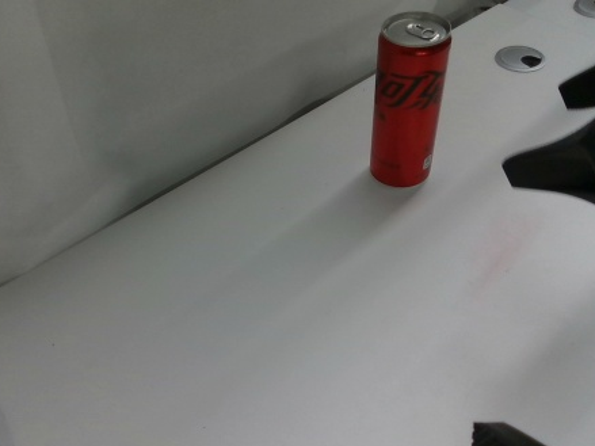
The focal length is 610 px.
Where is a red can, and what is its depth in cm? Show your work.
Location: (412, 99)
Edge pixels: (374, 96), (440, 101)
Apparent span = √((440 - 374)² + (101 - 96)²) = 66 px
True span ≈ 5.1 cm
Distance from the camera = focal length × true span / apparent span = 610 × 5.1 / 66 = 47.1 cm
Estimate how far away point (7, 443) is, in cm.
41.8
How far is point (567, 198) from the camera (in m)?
0.492
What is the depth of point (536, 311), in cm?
43.4
